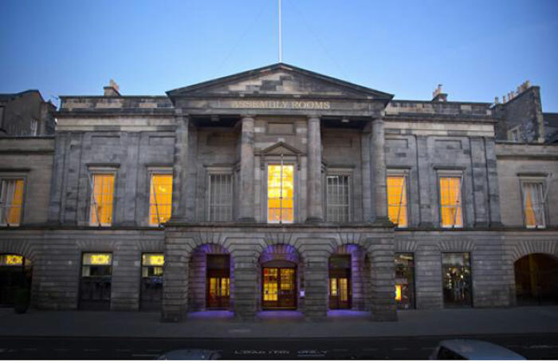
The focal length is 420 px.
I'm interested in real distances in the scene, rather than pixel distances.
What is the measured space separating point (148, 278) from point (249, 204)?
30.2ft

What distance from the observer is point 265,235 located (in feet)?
77.8

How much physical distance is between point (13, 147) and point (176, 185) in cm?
1394

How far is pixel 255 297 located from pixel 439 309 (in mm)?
12709

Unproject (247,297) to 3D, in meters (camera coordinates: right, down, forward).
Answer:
(-1.74, 6.40, 23.11)

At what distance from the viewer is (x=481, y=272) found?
28203 millimetres

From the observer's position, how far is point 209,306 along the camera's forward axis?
1093 inches

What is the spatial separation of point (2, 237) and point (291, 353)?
23.0 m

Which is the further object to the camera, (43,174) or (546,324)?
(43,174)

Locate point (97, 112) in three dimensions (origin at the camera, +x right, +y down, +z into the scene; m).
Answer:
(-12.54, -4.74, 28.86)

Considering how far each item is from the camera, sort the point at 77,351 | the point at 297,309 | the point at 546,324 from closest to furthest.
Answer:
the point at 77,351 < the point at 546,324 < the point at 297,309

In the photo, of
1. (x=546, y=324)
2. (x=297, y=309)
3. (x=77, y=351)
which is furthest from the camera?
(x=297, y=309)

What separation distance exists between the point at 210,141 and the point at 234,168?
8.52 ft

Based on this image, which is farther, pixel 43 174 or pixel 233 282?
pixel 43 174

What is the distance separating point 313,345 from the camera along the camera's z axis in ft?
56.2

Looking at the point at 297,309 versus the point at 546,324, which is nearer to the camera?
the point at 546,324

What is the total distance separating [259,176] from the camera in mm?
25500

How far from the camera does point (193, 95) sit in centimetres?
2505

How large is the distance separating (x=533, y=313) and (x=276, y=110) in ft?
66.1

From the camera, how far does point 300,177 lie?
2580 cm

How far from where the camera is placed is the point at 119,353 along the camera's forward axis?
1559 centimetres

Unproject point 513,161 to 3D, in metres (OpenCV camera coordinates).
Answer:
(17.19, -1.46, 30.56)

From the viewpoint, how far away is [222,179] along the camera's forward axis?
28.1 meters
